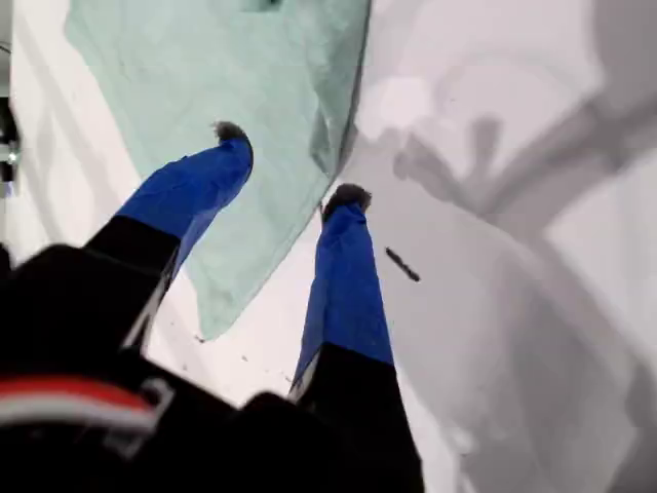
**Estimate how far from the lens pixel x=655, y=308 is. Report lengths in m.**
About 0.128 meters.

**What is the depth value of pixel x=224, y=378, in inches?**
About 12.5 inches.

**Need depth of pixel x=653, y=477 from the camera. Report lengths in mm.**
About 135 millimeters.

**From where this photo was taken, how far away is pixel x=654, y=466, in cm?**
About 13.4 centimeters.

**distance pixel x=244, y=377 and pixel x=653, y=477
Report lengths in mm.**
About 213 millimeters.

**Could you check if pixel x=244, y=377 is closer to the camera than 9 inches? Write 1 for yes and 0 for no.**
0

